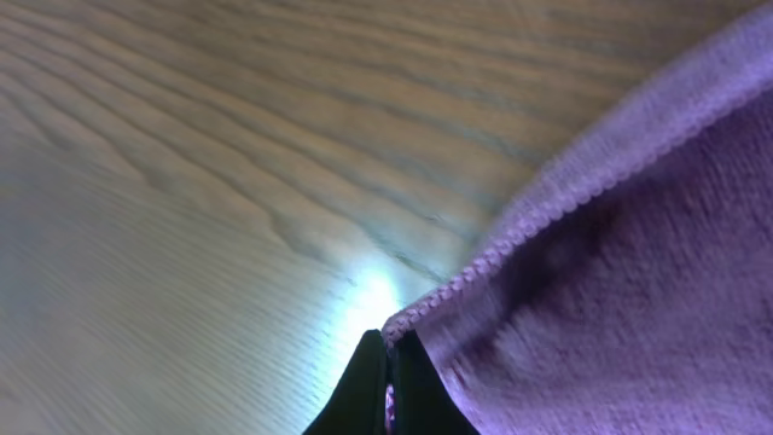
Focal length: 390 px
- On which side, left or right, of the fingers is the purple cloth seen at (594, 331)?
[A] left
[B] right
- [B] right
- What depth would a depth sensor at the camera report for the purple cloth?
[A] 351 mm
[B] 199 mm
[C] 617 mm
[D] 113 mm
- [D] 113 mm
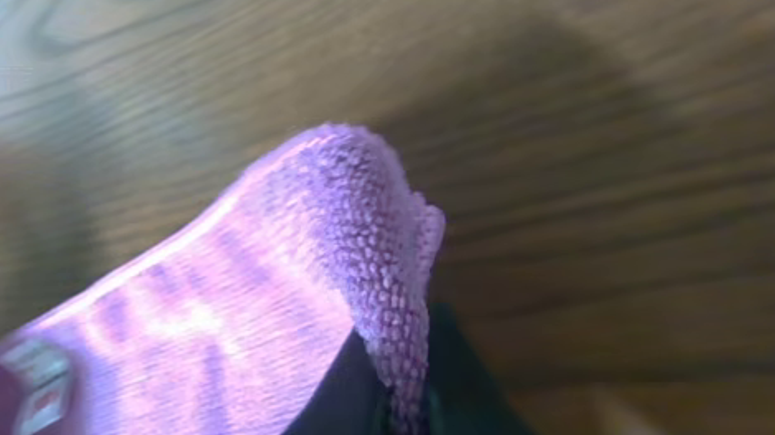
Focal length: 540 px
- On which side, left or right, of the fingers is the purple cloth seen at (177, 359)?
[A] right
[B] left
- [B] left
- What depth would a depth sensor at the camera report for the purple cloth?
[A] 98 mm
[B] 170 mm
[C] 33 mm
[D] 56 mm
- [B] 170 mm
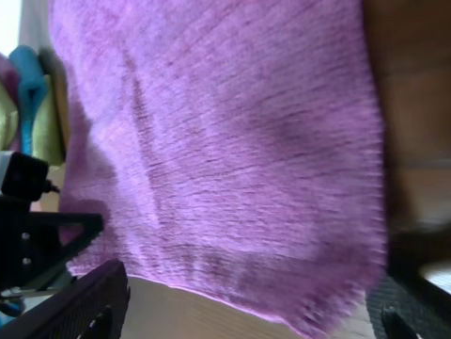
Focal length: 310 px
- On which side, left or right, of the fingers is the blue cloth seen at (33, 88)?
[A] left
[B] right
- [A] left
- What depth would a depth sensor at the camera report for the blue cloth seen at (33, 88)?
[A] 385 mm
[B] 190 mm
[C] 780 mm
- [A] 385 mm
